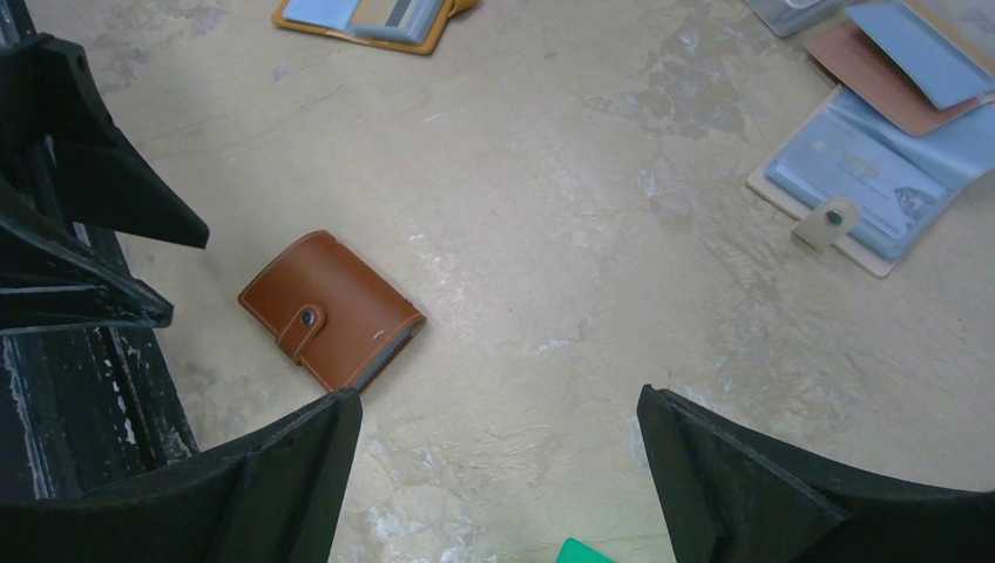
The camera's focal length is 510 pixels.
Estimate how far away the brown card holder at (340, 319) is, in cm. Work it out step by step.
Actual span: about 7.7 cm
Opposite edges: (286, 354), (371, 270)
Span in the image = sqrt((371 - 286)^2 + (354 - 270)^2) = 120 px
Depth = focal length * actual span / span in the image = 510 * 7.7 / 120 = 32.7 cm
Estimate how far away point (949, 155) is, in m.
0.319
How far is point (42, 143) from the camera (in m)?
0.271
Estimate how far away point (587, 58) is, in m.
0.404
